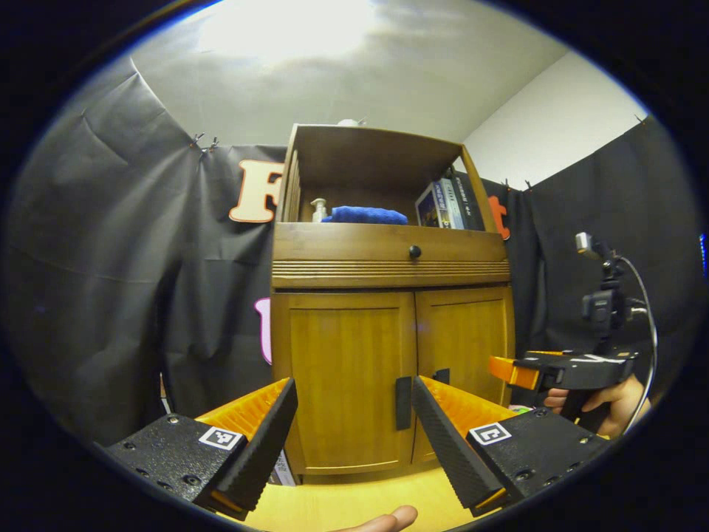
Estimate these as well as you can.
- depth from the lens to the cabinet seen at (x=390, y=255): 45.7 cm.
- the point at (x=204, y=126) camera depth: 150.5 cm.
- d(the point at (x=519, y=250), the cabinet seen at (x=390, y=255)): 99.7 cm.
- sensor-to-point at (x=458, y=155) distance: 70.6 cm.
